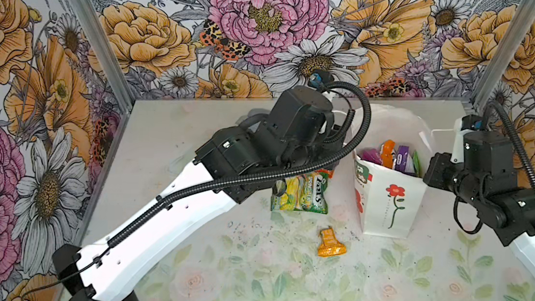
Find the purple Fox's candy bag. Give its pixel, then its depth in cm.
(401, 156), 85.7 cm
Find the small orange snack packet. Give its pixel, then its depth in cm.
(330, 246), 90.0 cm
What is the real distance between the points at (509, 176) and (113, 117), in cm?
109.1
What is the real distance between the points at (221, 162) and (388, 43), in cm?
83.1
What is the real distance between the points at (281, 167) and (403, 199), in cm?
43.2
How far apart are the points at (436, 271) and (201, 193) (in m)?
0.700
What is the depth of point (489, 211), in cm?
52.8
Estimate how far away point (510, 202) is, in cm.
50.9
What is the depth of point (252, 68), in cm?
116.8
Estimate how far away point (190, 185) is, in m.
0.411
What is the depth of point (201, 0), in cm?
99.0
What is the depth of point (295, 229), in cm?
94.3
